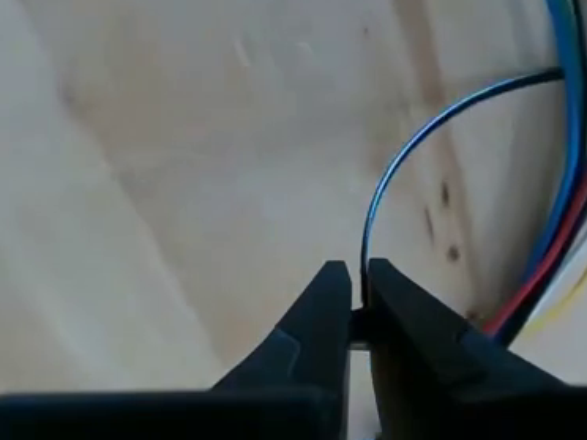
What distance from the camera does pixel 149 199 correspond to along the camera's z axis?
0.152 meters

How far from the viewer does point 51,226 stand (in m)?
0.154

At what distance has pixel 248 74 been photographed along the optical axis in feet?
0.455

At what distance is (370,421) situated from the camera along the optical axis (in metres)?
0.191

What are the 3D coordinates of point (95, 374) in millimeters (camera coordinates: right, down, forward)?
(-66, 52, 176)

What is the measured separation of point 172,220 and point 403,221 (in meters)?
0.070

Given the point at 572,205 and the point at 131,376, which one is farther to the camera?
the point at 131,376

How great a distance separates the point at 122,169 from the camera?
5.81 inches

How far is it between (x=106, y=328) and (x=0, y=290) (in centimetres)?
3.4

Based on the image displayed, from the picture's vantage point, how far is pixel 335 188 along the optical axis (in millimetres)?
153

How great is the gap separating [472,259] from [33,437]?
150 millimetres

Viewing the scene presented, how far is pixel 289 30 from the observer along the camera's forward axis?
0.440ft

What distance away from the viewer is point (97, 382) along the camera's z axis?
17.8 cm

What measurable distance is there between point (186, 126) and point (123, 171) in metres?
0.023

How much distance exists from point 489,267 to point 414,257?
26 millimetres

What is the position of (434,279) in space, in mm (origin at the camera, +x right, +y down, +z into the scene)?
(47, 20, 168)

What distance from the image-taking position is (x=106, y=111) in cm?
14.1

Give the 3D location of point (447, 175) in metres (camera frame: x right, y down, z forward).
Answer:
(0.047, -0.013, 0.153)

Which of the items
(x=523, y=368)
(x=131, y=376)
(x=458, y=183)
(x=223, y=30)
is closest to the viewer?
(x=523, y=368)

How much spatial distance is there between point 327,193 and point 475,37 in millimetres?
60

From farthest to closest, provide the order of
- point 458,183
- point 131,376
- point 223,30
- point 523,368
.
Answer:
1. point 131,376
2. point 458,183
3. point 223,30
4. point 523,368
